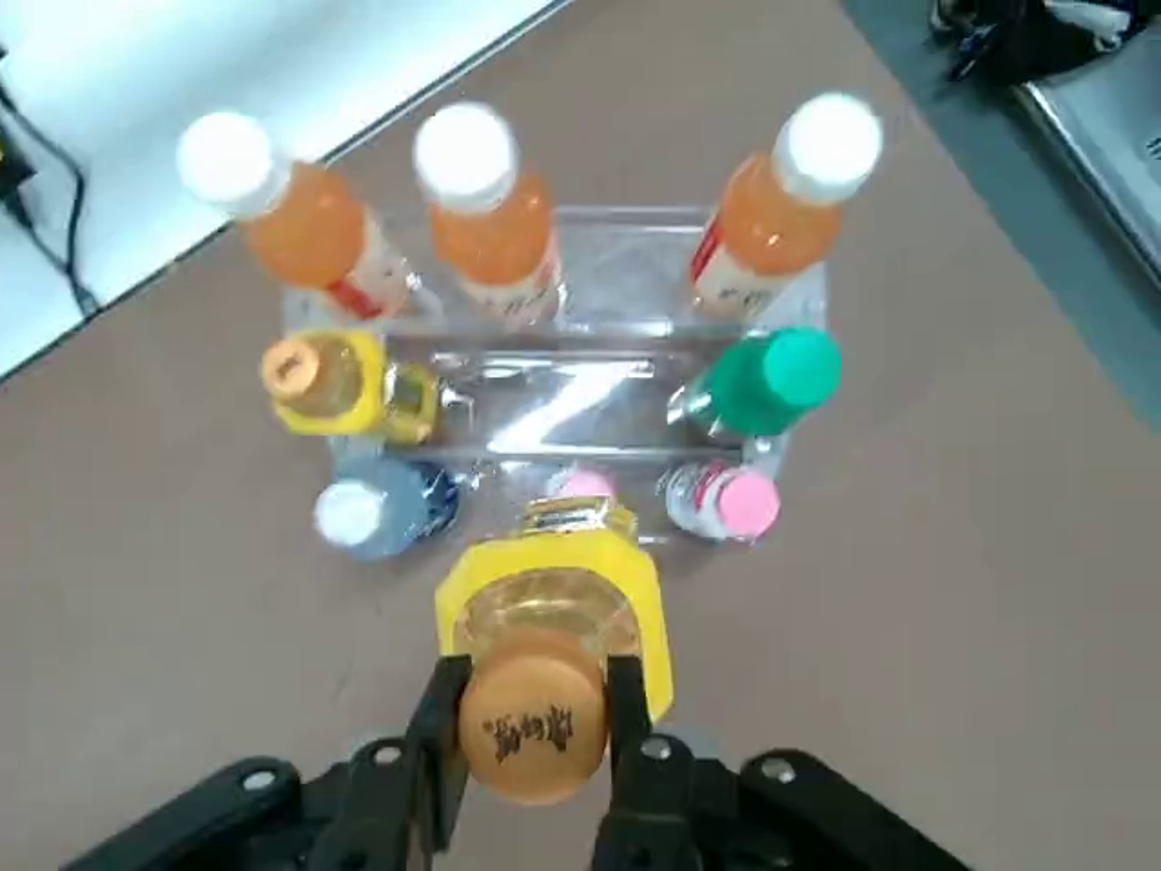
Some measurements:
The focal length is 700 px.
Suppose someone at the camera is told the green bottle at (768, 380) is rightward of the cap at (465, 155). Were they told the truth? Yes
Trimming the picture strip by strip from its top, does the green bottle at (768, 380) survive longer than the cap at (465, 155)? Yes
Tapping the cap at (465, 155) on its left side as the camera sees it: will that move the cap at (465, 155) away from the green bottle at (768, 380)? No
